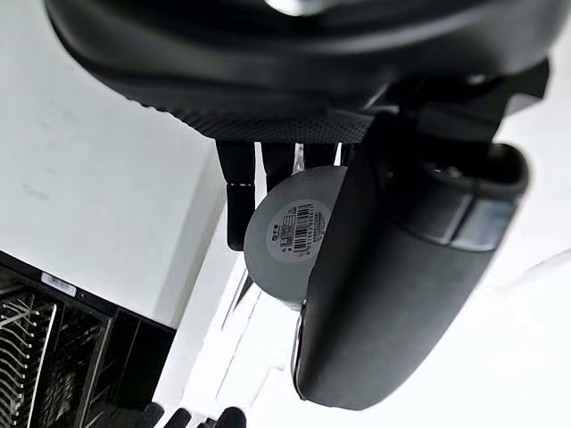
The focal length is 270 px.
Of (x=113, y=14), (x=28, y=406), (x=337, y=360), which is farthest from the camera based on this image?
(x=28, y=406)

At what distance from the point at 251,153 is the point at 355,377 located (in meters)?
0.098

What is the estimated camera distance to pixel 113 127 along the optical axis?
14.99 inches

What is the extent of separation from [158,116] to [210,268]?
0.225 m

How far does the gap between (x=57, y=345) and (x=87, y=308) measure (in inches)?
4.44

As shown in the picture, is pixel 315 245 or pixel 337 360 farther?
pixel 315 245

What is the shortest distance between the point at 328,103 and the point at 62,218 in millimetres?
515

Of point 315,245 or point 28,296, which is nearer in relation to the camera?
point 315,245

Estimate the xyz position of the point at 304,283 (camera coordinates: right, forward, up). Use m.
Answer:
(0.002, 0.108, -0.023)

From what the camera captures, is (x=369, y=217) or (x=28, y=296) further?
(x=28, y=296)

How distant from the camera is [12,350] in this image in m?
0.455

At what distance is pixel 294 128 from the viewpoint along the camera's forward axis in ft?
0.275

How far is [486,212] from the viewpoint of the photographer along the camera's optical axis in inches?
1.60

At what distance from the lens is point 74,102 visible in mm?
382

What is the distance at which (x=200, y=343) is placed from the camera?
37.3 centimetres

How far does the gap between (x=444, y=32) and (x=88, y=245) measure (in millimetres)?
510

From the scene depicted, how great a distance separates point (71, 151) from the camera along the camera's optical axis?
0.392m

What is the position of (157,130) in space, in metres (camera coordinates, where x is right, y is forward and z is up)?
(-0.200, 0.374, 0.136)

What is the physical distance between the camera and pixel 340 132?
8.5cm

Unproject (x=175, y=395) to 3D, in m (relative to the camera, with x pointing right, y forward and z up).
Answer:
(-0.181, 0.387, -0.246)

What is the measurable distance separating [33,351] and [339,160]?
2.098 feet

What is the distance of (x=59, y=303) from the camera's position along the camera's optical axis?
43.4 cm

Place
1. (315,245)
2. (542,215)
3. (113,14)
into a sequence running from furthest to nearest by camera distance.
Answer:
(542,215), (315,245), (113,14)
